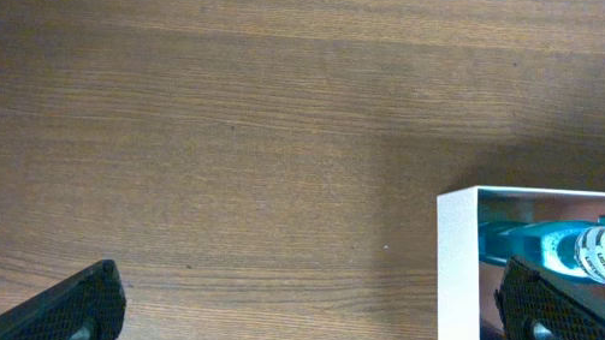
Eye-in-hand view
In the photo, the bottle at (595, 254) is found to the right of the gripper.
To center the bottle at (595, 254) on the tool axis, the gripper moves 163 millimetres right and 85 millimetres down.
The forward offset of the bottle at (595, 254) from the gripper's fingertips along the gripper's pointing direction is 102 millimetres.
